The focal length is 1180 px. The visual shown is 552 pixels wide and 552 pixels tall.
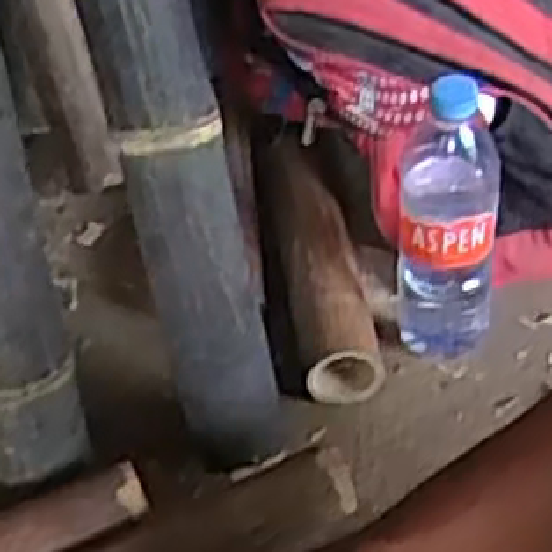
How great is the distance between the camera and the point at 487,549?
530 millimetres

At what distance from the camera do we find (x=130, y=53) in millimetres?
669

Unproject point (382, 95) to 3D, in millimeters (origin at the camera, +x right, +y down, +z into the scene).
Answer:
(75, -127, 827)

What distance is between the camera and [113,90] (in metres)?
0.689

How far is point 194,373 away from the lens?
0.763 meters

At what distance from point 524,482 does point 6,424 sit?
351 millimetres

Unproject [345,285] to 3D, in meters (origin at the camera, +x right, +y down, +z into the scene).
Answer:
(0.051, 0.007, 0.861)

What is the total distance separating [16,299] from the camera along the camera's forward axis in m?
0.701

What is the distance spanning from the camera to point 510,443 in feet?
1.750

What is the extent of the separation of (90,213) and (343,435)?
12.39 inches

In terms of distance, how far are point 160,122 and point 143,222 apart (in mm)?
65

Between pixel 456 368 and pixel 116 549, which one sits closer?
pixel 116 549

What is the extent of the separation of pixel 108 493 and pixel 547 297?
0.372 meters

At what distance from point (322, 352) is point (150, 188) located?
0.218 metres

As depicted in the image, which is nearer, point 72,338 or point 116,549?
point 116,549

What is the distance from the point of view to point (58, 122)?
102.4 centimetres

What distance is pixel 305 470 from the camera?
70.6 centimetres

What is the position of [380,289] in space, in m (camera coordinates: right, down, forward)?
(0.084, 0.011, 0.944)

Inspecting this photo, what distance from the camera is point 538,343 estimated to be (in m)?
0.880

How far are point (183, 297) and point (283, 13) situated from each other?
0.230 meters
